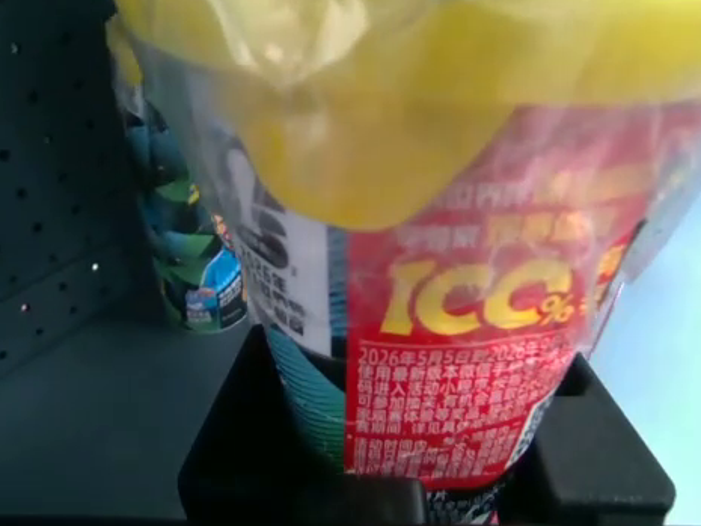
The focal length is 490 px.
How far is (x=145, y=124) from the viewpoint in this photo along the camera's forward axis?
237mm

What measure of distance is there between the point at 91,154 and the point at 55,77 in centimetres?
5.0

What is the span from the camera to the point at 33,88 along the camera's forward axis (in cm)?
26.5

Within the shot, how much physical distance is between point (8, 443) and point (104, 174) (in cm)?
17.4

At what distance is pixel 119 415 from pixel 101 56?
0.712 ft

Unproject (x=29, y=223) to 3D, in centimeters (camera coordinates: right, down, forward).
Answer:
(-19.1, -2.3, 29.6)

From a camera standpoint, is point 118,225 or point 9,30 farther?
point 118,225

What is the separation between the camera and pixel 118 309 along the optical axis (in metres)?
0.373

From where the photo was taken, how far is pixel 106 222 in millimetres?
338

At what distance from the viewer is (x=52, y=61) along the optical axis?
26.5 cm

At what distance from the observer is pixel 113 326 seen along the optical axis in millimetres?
362

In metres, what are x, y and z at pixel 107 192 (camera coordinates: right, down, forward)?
(-0.160, -0.047, 0.329)

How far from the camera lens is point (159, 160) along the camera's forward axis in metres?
0.247

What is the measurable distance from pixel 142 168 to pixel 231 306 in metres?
0.128

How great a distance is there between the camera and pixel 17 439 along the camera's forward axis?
11.63 inches

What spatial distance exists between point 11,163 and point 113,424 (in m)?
0.165

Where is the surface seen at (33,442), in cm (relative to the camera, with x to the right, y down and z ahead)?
(-19.0, 10.8, 29.6)

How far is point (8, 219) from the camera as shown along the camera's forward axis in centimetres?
28.5

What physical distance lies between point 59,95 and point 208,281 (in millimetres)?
134
